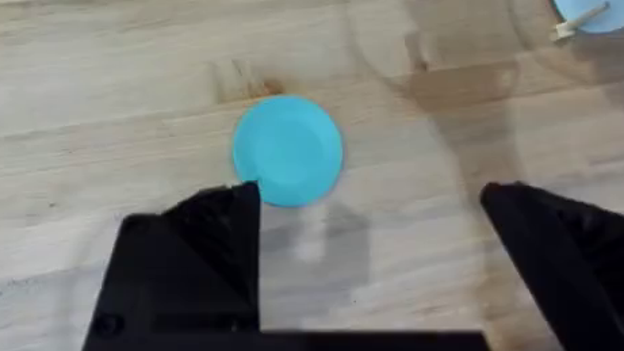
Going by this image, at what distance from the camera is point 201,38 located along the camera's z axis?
1.669 ft

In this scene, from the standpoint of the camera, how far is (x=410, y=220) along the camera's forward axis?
0.54 m

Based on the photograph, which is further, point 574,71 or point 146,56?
point 574,71

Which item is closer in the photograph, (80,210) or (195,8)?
(80,210)

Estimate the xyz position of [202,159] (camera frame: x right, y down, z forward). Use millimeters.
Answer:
(-113, -17, 496)

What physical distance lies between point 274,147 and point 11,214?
265mm

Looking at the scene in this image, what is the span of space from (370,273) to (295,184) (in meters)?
0.12

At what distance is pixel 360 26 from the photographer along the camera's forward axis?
549 mm

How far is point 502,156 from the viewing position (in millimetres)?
570

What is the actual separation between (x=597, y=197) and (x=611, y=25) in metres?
0.19

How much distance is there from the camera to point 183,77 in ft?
1.64

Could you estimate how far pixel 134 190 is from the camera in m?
0.48

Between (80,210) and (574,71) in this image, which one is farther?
(574,71)

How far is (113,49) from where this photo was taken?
0.49 metres

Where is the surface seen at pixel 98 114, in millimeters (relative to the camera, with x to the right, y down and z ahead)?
(-216, -61, 477)

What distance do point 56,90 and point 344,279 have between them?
351mm

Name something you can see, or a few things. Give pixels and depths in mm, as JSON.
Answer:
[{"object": "turquoise plate", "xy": [288, 152], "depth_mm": 511}]

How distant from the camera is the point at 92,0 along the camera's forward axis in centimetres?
48.8
